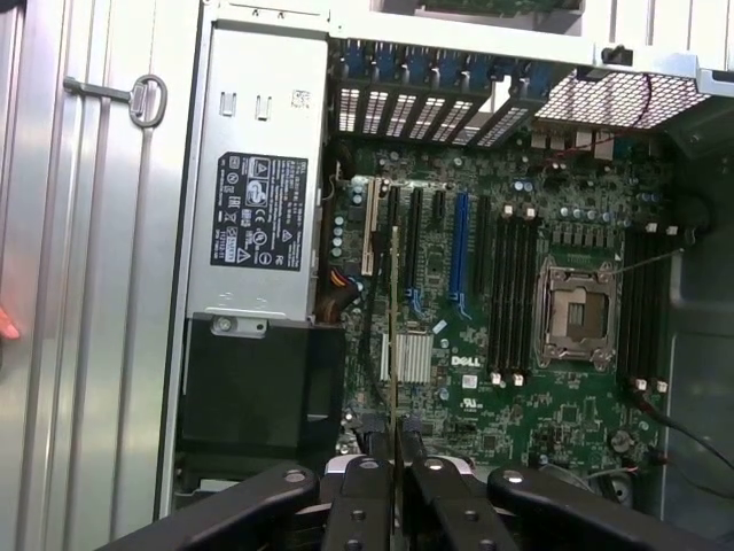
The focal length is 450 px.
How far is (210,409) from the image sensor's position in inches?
9.79

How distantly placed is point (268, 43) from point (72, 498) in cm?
41.7

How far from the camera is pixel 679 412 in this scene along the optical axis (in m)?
0.403

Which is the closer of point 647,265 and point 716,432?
point 716,432

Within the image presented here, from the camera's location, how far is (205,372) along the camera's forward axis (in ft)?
0.817

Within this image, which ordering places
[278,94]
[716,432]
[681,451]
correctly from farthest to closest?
[681,451] → [716,432] → [278,94]

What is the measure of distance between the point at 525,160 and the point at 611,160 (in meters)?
0.073

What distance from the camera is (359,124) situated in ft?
1.238

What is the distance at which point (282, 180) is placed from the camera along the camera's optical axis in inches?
10.06

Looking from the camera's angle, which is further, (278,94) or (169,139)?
(169,139)

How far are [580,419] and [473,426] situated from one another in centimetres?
10.3

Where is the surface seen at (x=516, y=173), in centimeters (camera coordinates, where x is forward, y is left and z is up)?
(41.6, -14.0, 9.9)

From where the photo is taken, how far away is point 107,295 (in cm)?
40.7

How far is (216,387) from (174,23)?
0.352 metres

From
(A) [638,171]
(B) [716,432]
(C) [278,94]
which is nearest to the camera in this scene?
(C) [278,94]

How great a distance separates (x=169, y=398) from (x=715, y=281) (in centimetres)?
43.1

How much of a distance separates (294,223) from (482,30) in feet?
0.514

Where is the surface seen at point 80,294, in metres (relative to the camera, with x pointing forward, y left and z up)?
(0.405, 0.258, -0.012)

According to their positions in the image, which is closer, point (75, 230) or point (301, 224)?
point (301, 224)

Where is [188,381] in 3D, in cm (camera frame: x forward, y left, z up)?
(24.8, 9.8, -5.5)

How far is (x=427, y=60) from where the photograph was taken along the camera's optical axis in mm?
292

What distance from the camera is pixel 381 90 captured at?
308 millimetres

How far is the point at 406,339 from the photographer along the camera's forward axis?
399 millimetres
